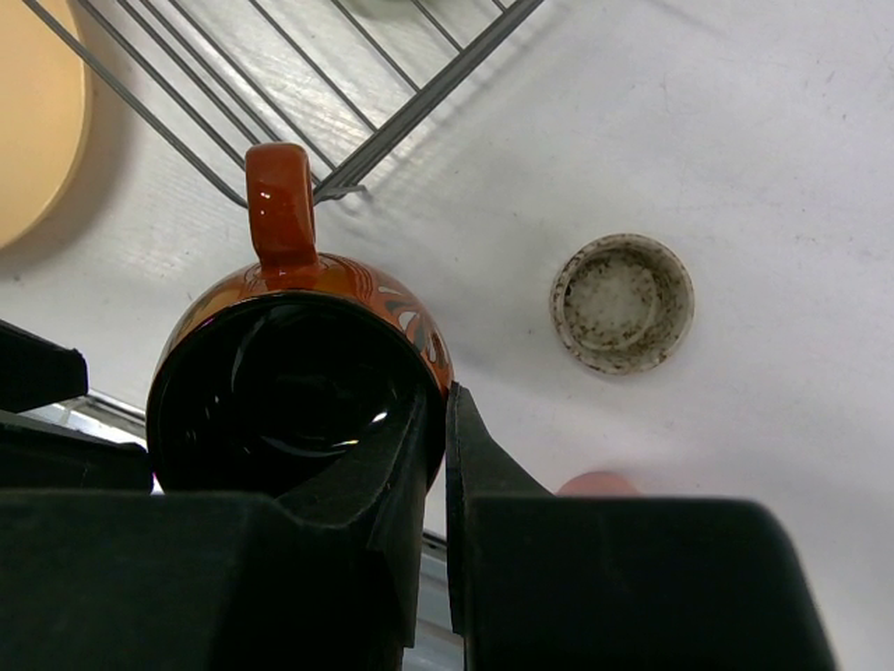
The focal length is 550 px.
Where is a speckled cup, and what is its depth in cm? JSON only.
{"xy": [622, 299], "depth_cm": 31.1}
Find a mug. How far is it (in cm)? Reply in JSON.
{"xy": [294, 357], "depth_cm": 16.2}
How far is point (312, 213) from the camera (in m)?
0.12
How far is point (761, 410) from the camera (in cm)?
32.5
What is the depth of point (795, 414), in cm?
32.5
